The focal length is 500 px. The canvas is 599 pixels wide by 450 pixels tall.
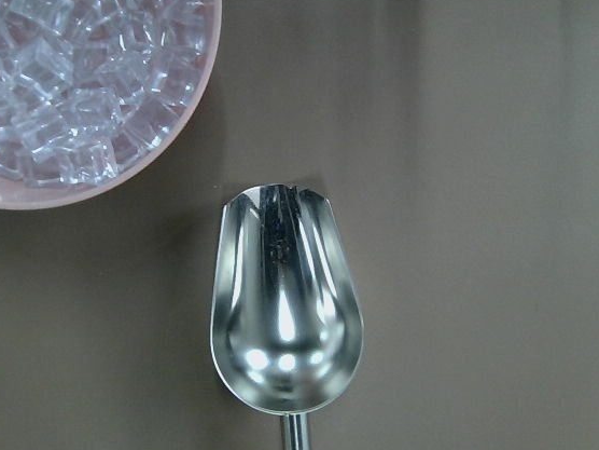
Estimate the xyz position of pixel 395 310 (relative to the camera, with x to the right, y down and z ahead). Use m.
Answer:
(0.069, 0.061, 0.360)

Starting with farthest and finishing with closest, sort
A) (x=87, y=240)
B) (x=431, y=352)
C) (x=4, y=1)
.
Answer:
1. (x=431, y=352)
2. (x=87, y=240)
3. (x=4, y=1)

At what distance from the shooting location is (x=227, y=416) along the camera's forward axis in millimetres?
355

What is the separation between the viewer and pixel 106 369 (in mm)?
345

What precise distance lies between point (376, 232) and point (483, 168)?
0.087 meters

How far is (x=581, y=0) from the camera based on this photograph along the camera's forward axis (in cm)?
35.3

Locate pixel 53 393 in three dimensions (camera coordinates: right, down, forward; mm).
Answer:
(-174, 119, 344)

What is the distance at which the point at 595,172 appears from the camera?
36.4cm

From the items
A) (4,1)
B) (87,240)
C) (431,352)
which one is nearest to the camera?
(4,1)

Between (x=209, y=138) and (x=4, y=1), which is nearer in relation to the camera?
(x=4, y=1)

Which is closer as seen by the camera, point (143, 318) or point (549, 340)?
point (143, 318)

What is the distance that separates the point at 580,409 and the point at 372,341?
167 mm

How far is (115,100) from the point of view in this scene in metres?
0.275

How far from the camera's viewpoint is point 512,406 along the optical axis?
1.221 ft

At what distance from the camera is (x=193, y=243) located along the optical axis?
34.3 cm

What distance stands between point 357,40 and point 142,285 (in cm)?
22.4

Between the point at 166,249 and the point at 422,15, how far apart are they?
0.781ft

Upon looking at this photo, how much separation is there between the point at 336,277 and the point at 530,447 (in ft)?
0.670

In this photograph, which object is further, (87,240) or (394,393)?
(394,393)

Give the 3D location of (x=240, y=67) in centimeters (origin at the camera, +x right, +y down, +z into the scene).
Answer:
(-4.0, -10.7, 33.8)

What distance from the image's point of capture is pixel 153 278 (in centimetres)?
34.3

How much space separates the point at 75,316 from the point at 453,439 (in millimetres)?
287

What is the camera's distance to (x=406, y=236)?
0.356 metres
